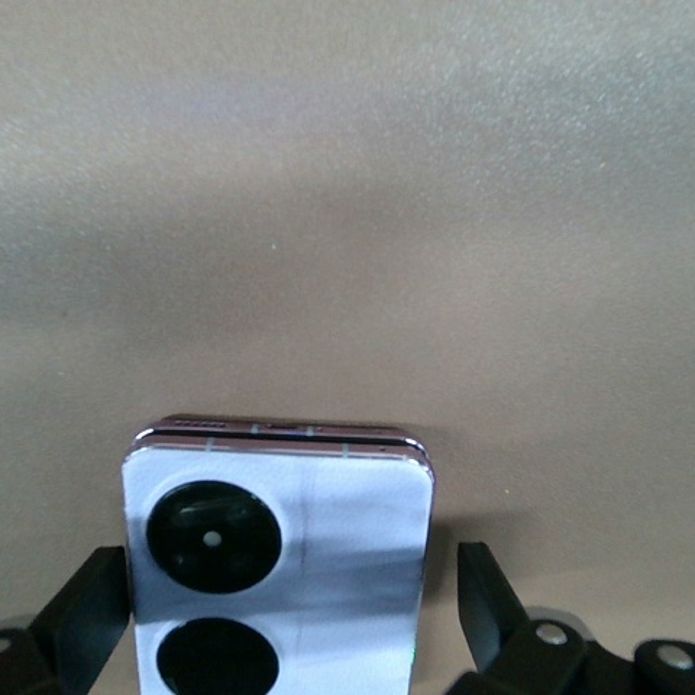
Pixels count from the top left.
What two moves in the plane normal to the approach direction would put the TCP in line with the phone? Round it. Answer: left: 0 cm, then up: 2 cm
